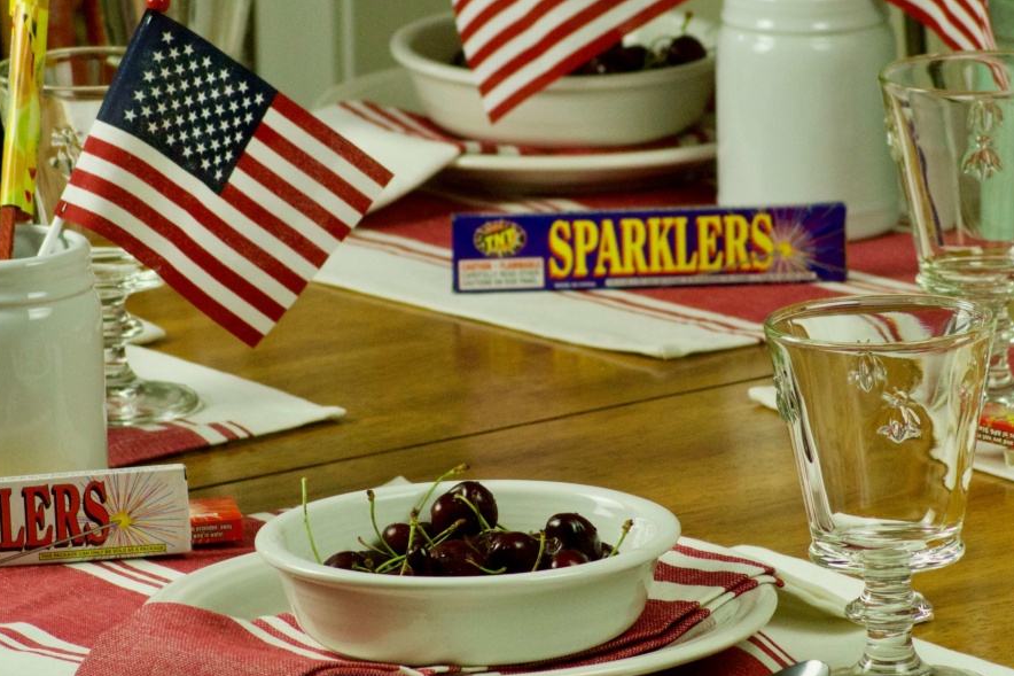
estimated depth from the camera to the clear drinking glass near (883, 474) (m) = 1.25
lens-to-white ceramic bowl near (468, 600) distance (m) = 1.25
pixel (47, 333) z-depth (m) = 1.48
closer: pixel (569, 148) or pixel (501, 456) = pixel (501, 456)
